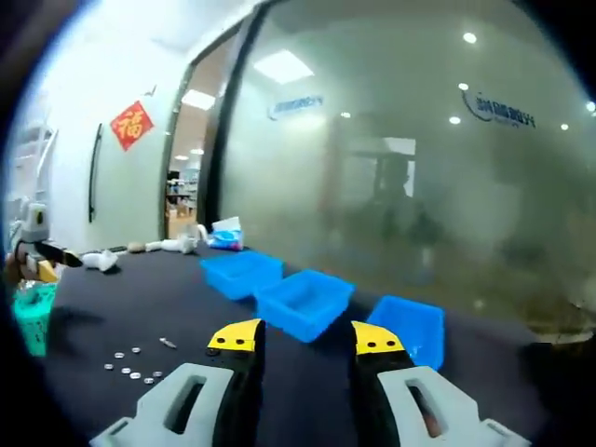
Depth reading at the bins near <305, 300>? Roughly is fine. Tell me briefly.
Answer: Close to 16 inches.
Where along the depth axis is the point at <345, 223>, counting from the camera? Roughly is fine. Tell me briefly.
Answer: It's roughly 20 inches from the lens.
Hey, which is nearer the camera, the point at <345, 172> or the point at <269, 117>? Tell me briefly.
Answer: The point at <345, 172> is closer to the camera.
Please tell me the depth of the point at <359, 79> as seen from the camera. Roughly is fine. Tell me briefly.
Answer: It's 17 inches away.
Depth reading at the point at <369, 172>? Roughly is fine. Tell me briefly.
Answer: It's roughly 18 inches from the lens.
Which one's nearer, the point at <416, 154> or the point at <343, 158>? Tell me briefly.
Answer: The point at <416, 154>.
